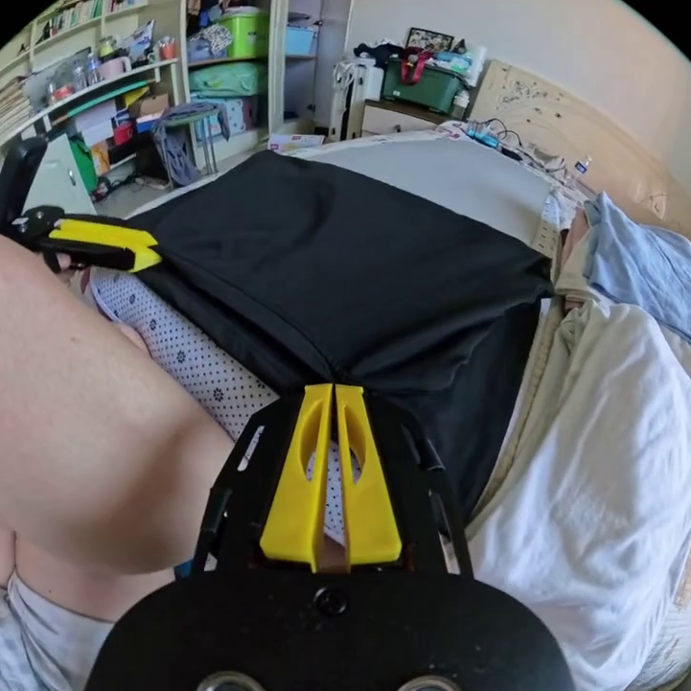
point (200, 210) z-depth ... 51.3 centimetres
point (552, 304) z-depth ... 55.2 centimetres
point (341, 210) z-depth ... 54.6 centimetres
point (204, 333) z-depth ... 36.2 centimetres
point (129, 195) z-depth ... 252.2 centimetres
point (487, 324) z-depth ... 40.1 centimetres
